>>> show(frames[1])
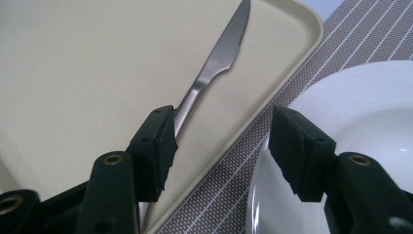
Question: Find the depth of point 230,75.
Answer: around 17.4 centimeters

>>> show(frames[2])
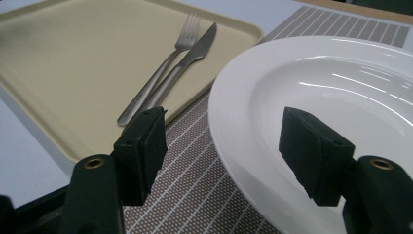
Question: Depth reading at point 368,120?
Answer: around 18.0 centimeters

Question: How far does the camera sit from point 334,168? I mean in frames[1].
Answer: around 6.9 centimeters

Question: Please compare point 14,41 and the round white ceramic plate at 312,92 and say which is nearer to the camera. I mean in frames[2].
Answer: the round white ceramic plate at 312,92

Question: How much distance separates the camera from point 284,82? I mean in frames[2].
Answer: around 20.0 centimeters

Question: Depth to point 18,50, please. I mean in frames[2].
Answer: around 28.5 centimeters

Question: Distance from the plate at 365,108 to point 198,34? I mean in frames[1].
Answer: around 14.2 centimeters

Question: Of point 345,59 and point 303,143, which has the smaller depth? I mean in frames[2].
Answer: point 303,143

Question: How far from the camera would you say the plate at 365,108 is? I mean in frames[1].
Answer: around 13.0 centimeters

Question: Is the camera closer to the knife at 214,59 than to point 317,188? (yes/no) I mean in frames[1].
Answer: no

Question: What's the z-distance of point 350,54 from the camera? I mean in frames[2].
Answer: around 20.1 centimeters

